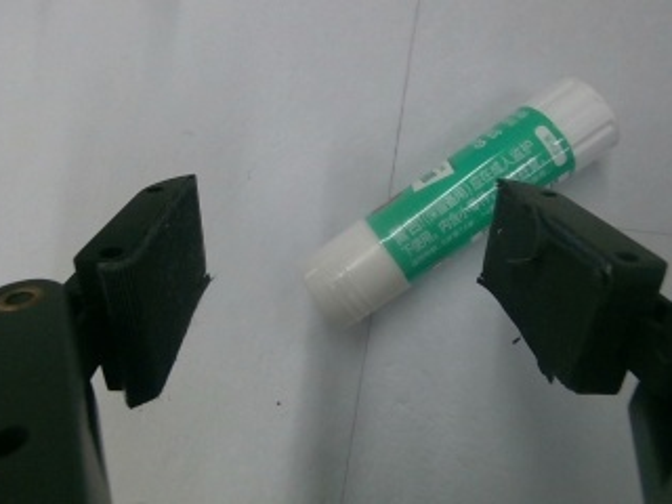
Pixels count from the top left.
What's the camera's distance to the glue stick at <463, 194>? Tell me briefly. -> Somewhere near 12.8 cm.
Distance between the glue stick at <463, 194> and pixel <11, 185> please
Tell me briefly. -> approx 18.0 cm
How far does the camera sit from pixel <11, 185>? Tell me briefly. -> 18.3 cm, roughly.
